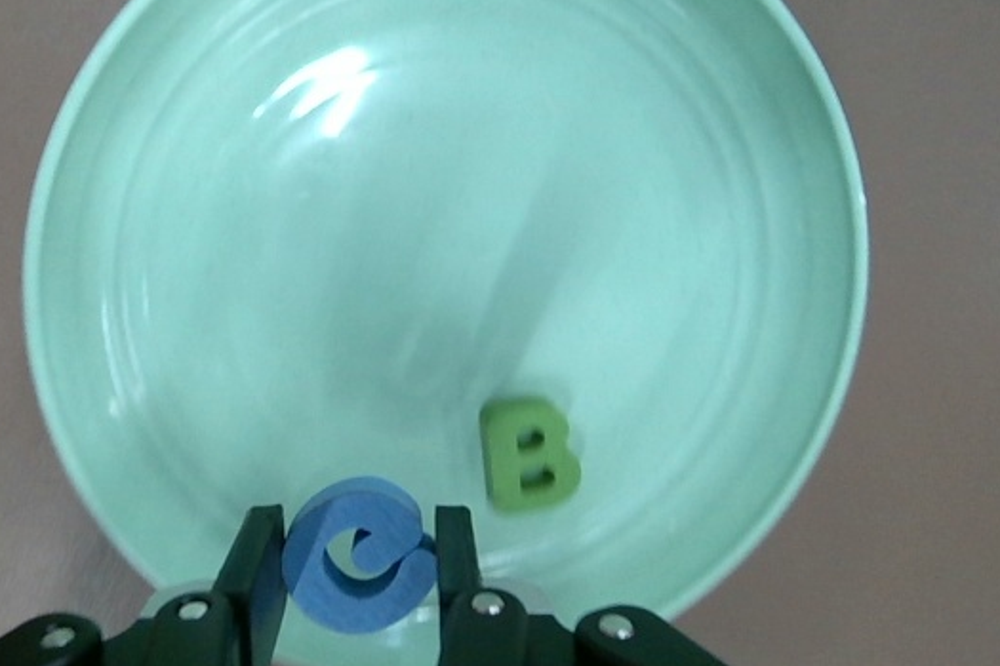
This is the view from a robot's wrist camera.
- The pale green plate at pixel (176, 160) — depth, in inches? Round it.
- 7 inches.
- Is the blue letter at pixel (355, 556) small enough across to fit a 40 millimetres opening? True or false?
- True.
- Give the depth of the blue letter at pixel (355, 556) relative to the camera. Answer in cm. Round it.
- 15 centimetres.
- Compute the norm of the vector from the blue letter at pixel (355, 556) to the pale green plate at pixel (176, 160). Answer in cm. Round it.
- 10 centimetres.
